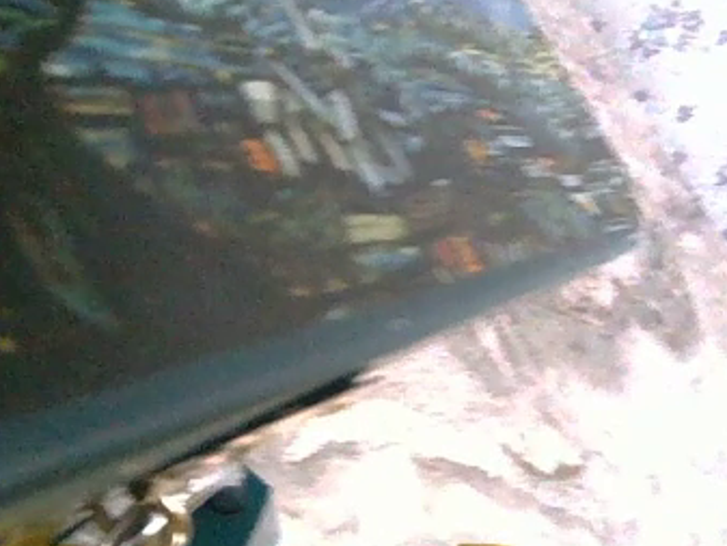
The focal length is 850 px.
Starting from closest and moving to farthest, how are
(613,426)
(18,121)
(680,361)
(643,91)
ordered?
1. (18,121)
2. (613,426)
3. (680,361)
4. (643,91)

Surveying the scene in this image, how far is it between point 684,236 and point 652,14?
20.9 centimetres

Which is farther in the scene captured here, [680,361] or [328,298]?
[680,361]

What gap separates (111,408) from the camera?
5.5 cm

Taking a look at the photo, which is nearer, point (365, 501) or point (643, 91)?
point (365, 501)

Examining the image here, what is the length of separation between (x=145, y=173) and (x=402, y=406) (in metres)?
0.14

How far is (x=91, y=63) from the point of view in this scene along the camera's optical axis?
6.3 cm

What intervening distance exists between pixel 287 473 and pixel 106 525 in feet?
0.27

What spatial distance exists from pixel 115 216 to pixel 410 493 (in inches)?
5.43

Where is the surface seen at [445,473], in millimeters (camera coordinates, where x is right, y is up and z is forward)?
(18, -46, 199)

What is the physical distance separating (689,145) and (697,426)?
1.032ft

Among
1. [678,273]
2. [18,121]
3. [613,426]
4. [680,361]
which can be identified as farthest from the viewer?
[678,273]

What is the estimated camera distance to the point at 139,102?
6.5 centimetres

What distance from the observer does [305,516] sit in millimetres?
156

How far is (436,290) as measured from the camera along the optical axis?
82mm

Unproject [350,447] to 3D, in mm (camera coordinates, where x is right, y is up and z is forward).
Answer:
(-3, -36, 177)

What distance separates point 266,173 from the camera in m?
0.07

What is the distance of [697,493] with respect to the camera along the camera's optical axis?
0.32m

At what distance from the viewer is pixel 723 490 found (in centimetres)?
33.8

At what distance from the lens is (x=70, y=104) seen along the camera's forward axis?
0.06 m

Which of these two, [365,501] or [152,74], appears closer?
[152,74]

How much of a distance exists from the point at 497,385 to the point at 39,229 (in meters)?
0.20

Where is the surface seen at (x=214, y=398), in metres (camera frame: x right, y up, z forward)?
(-0.011, -0.009, 0.061)
